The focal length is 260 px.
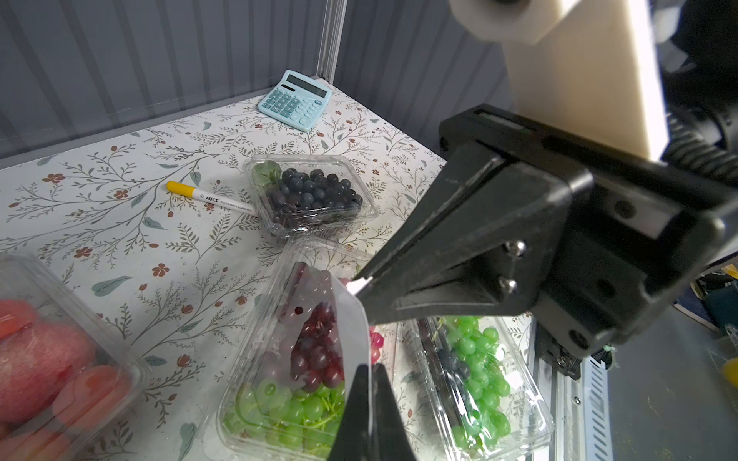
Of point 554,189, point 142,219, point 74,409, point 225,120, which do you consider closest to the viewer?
point 554,189

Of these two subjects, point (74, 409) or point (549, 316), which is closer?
point (549, 316)

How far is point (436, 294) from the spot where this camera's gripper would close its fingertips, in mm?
41

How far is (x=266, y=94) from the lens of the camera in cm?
62.3

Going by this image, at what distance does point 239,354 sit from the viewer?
0.257m

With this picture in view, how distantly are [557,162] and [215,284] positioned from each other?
1.168ft

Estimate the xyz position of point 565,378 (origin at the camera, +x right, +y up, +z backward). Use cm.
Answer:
(29.9, -21.2, -39.3)

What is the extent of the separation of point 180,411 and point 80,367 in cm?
8.7

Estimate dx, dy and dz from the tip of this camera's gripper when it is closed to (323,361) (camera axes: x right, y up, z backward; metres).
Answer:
(-0.044, -0.068, -0.154)

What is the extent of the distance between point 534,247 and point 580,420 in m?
0.435

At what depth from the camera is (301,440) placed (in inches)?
8.80

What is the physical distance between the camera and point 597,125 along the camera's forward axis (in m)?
0.082

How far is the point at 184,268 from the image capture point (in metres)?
0.321

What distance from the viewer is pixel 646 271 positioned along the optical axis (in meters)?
0.073

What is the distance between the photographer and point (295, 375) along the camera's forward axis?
0.244m

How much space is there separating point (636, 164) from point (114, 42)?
60.1 cm

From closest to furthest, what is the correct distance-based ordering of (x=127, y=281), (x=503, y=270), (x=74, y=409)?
1. (x=503, y=270)
2. (x=74, y=409)
3. (x=127, y=281)

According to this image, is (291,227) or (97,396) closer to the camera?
(97,396)

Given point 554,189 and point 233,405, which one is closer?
point 554,189

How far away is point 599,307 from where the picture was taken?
9.2cm

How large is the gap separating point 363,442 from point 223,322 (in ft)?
0.965

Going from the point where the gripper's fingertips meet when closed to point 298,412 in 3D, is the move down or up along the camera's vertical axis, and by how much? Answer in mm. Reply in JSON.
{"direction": "down", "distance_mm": 103}

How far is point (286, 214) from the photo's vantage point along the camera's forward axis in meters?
0.314

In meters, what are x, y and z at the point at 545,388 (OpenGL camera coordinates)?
(0.256, -0.217, -0.375)

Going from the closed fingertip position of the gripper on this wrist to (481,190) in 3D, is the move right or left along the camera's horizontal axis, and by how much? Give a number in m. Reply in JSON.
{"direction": "right", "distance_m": 0.039}

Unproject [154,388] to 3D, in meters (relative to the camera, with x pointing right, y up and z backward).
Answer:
(-0.205, -0.143, -0.247)

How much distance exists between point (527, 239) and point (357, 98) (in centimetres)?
81.8
